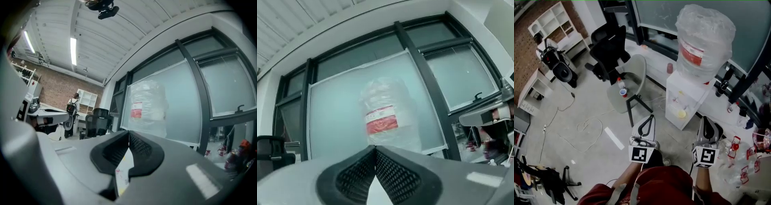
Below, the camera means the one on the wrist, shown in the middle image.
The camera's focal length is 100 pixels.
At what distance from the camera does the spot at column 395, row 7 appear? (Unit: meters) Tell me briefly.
Roughly 1.15 m from the viewpoint.
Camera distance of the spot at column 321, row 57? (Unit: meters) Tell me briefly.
The spot at column 321, row 57 sits about 1.55 m away.
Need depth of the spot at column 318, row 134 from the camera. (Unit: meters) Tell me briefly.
Around 1.17 m.
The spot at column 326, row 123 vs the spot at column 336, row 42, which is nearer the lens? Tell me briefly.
The spot at column 326, row 123.
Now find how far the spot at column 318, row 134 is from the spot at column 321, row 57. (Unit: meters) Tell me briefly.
Somewhere around 1.33 m.
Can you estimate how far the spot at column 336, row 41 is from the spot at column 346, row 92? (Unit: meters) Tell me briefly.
It comes to 0.94 m.
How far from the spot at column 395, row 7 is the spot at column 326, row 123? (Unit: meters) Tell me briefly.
Around 1.86 m, point to point.
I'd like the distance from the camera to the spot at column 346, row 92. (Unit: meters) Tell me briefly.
1.26 m, roughly.
